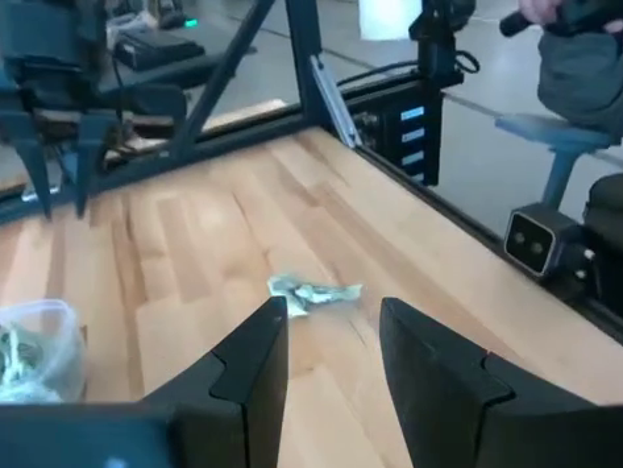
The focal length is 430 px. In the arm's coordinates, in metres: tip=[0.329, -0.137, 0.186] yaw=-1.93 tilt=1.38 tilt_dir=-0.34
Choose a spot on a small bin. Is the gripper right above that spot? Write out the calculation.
Small bin: at (36, 324)
Spot straight below the gripper: below the image
Error right in the image ≈ -0.242 m
Error up in the image ≈ 0.177 m
Image right, in the arm's axes = (cos(yaw), sin(yaw)) = (cos(-1.93), sin(-1.93)) = (-0.352, -0.936)
Image up, in the arm's axes = (-sin(yaw), cos(yaw)) = (0.936, -0.352)
Move = error right * image right + error up * image up = -0.242 * (-0.352, -0.936) + 0.177 * (0.936, -0.352) = (0.251, 0.164) m
Target = tip + move = (0.329, -0.137) + (0.251, 0.164) = (0.580, 0.027) m
Distance to move = sqrt(0.251^2 + 0.164^2) = 0.300 m
Lined up (within 0.02 m)? 0.300 >= 0.02, so no
